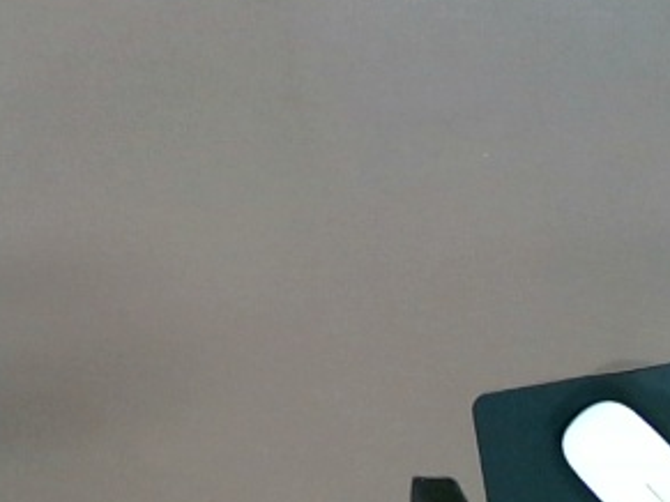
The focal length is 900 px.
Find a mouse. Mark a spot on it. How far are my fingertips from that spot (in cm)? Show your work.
Where the fingertips would meet: at (151, 497), depth: about 16.4 cm
Mouse: at (632, 470), depth: about 58.8 cm
Forward = object depth - fingertip depth = 58.8 - 16.4 = 42.4 cm
Right of the fingertips: about 29.2 cm
Down from the fingertips: about 14.4 cm
Straight-line distance = sqrt(forward^2 + right^2 + down^2) = sqrt(42.4^2 + 29.2^2 + 14.4^2) = 53.5 cm
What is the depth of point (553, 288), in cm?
59.8
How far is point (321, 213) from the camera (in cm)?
59.5
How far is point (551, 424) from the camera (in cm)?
60.5
